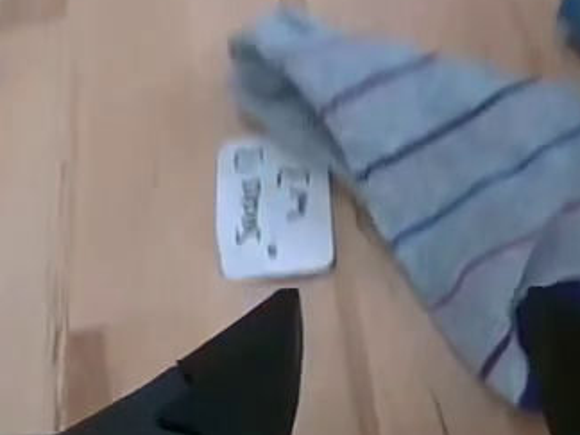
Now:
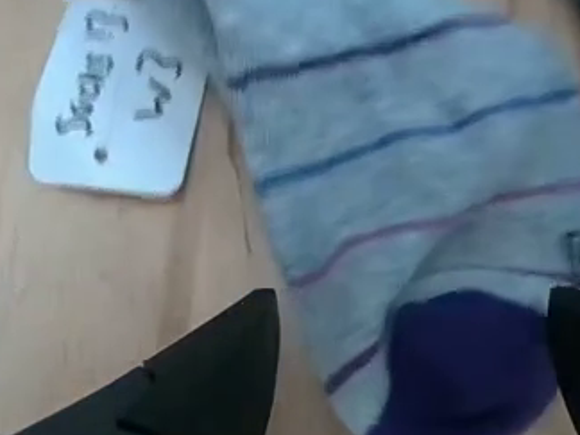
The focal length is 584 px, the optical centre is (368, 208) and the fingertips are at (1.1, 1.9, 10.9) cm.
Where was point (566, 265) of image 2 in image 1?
out of view
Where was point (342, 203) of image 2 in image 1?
[455, 241]
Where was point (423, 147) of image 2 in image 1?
[502, 187]
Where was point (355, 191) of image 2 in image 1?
[462, 230]
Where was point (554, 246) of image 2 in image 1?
out of view
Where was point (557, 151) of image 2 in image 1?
out of view
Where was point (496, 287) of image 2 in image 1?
out of view
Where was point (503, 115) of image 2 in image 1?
[554, 149]
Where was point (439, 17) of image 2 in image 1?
[490, 91]
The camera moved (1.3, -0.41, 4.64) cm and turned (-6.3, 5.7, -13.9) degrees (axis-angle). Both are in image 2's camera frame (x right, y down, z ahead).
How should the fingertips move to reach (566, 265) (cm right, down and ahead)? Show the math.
In image 1: out of view, so can't triangulate
Estimated depth ≈ 12.1 cm
Right of the camera = (x − centre x) × depth ÷ focal length = (566 − 368) × 12.1 ÷ 584 = 4.1 cm
Down from the camera = (y − centre y) × depth ÷ focal length = (265 − 208) × 12.1 ÷ 584 = 1.2 cm
From the fingertips = (right, down, depth) − fingertips = (4.1, 1.2, 12.1) − (1.1, 1.9, 10.9) = (3.0, -0.7, 1.2) cm
If I closed now, would that point be between the fingertips? maybe
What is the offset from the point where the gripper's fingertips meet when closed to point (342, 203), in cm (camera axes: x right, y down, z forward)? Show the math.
In image 1: (455, 241)
Lens distortion: small
Corrected for the turn = (455, 241) rotated by (6.3, -5.7, 13.9) degrees = (394, 190)
Shift in x = 394 − 342 = 52 px
Pixels from centre = 394 − 368 = 26 px
Depth = (focal length × move right − pixels from centre × move ahead) ÷ shift = (584 × 1.3 − 26 × 4.64) ÷ 52 = (759.2 − 120.64) ÷ 52 = 638.56 ÷ 52 = 12.3 cm
Right of the camera = (x − centre x) × depth ÷ focal length = (342 − 368) × 12.3 ÷ 584 = -0.5 cm
Down from the camera = (y − centre y) × depth ÷ focal length = (203 − 208) × 12.3 ÷ 584 = -0.1 cm
From the fingertips = (right, down, depth) − fingertips = (-0.5, -0.1, 12.3) − (1.1, 1.9, 10.9) = (-1.6, -2.0, 1.4) cm
If I closed now, would that point be between the fingertips? no
